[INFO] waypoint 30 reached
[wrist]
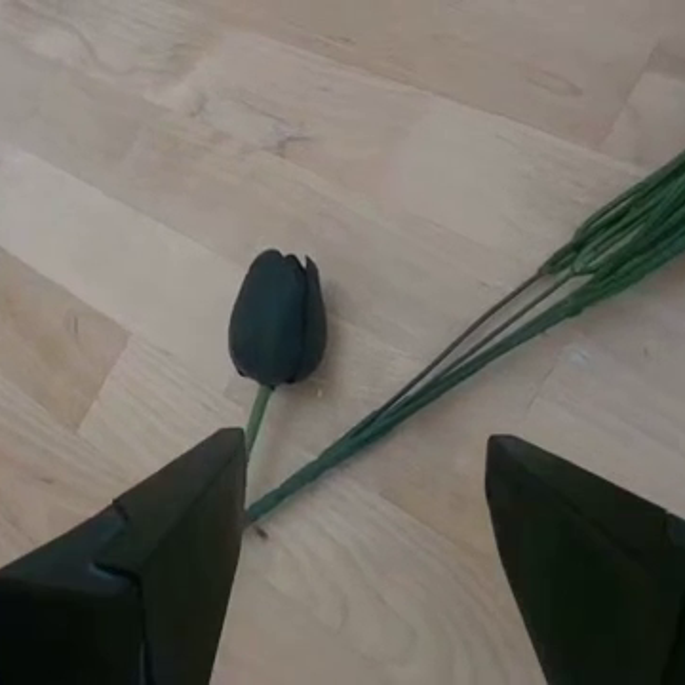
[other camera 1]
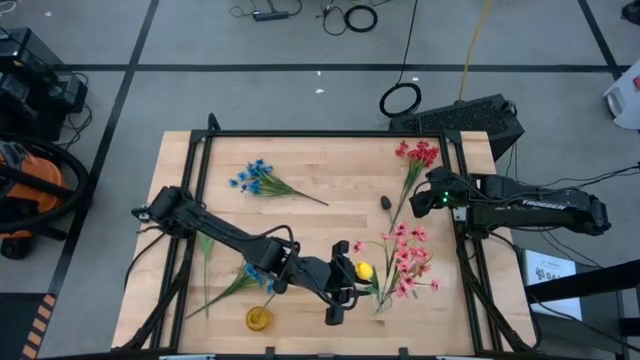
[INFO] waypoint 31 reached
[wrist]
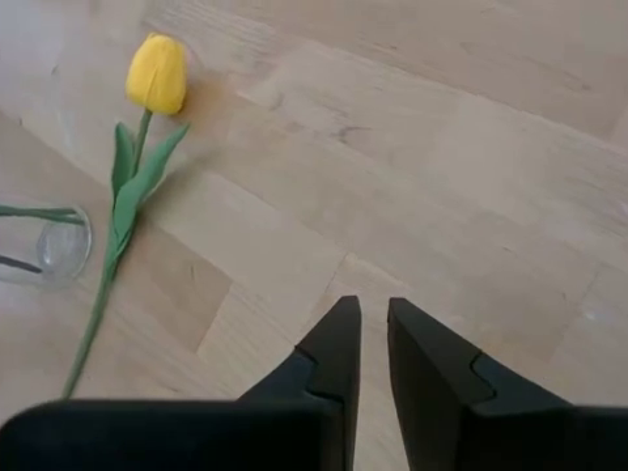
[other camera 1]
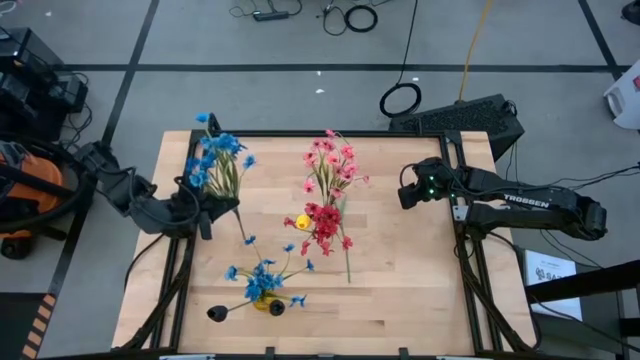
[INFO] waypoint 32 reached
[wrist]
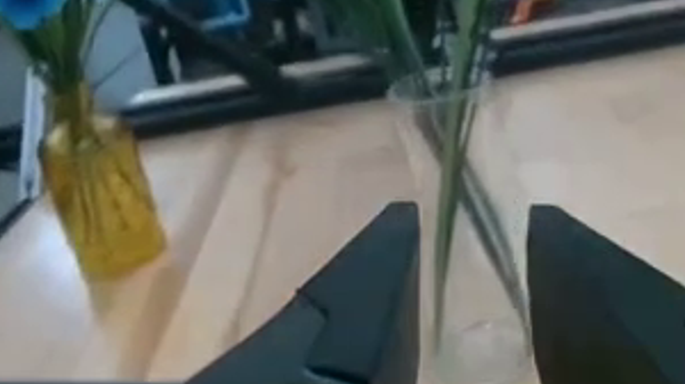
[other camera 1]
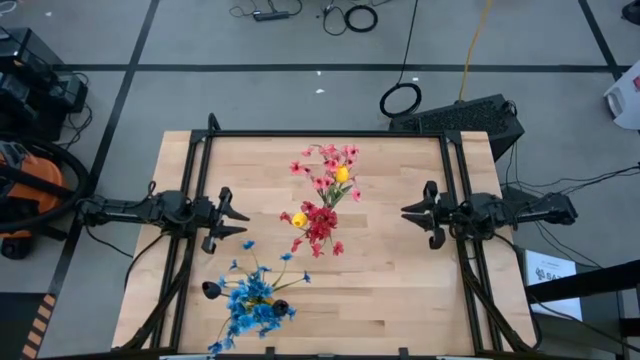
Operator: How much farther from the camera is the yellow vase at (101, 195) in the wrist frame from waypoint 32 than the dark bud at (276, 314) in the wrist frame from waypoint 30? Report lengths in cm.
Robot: 28.3
